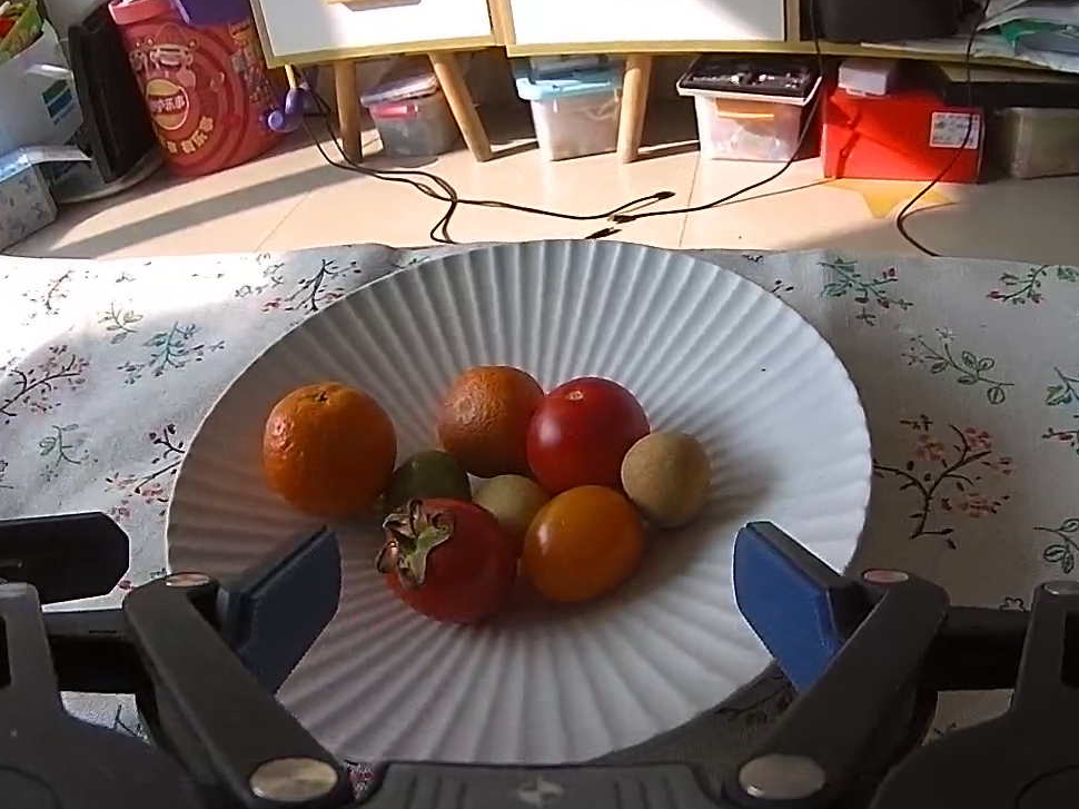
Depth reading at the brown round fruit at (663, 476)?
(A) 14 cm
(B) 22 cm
B
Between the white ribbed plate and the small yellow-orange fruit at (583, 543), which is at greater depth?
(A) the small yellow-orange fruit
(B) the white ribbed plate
B
